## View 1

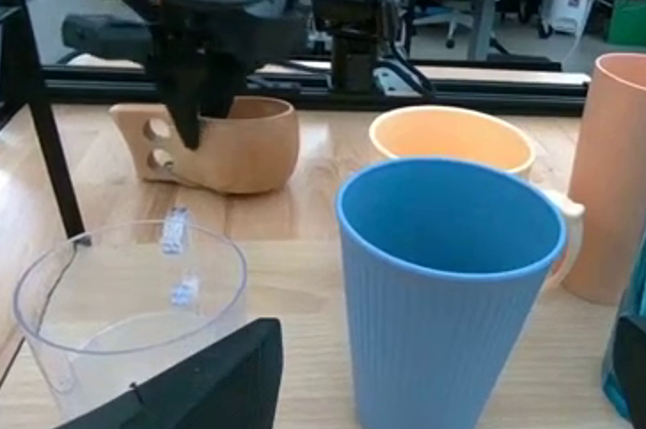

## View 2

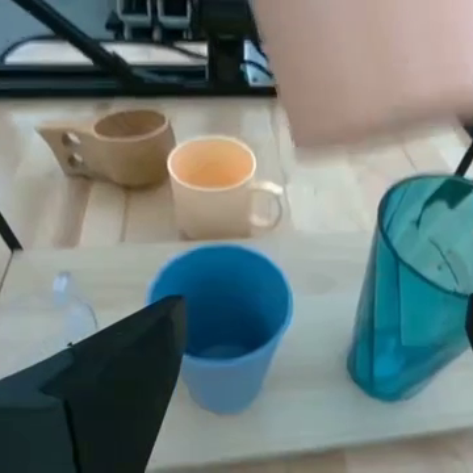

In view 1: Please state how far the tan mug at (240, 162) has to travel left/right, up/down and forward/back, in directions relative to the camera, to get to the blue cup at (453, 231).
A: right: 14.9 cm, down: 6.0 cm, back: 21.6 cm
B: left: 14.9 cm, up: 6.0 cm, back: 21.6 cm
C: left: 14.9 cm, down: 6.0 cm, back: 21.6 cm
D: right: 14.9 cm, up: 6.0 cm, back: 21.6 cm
A

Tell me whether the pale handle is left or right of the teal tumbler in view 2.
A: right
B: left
B

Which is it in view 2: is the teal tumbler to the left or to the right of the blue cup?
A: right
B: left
A

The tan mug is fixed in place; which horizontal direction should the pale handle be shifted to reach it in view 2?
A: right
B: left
B

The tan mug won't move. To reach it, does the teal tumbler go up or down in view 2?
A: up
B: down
A

